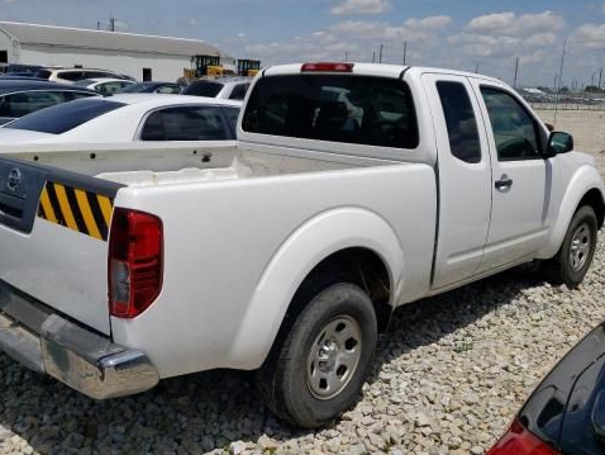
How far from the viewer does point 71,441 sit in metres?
3.11

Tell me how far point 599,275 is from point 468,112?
306 centimetres

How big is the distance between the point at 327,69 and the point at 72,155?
1.79 metres

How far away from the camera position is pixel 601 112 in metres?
52.5

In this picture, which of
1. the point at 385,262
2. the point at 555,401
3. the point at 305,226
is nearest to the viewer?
the point at 555,401

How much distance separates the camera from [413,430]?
3440 millimetres

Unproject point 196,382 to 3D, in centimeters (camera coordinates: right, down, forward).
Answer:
(-64, 93, 375)

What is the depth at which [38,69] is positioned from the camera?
28208 mm

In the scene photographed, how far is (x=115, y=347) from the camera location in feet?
8.07

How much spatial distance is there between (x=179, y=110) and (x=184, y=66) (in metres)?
64.8

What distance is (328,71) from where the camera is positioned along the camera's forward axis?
426 cm

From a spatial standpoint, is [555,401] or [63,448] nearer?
[555,401]

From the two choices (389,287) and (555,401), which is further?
(389,287)

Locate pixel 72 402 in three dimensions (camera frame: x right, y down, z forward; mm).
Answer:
(-1285, 977, 3445)

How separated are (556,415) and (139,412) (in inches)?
95.7

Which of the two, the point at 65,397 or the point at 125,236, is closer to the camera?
the point at 125,236

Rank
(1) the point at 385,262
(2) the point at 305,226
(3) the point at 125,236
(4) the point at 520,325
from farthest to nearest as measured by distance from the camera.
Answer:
1. (4) the point at 520,325
2. (1) the point at 385,262
3. (2) the point at 305,226
4. (3) the point at 125,236

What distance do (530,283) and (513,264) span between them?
3.54 feet

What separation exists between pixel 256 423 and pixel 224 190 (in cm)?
146

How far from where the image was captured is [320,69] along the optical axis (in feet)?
14.1

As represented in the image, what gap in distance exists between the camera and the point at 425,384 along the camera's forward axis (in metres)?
3.92

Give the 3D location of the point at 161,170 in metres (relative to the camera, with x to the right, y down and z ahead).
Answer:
(-1.05, -0.42, 4.58)

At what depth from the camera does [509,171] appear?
4.49 m
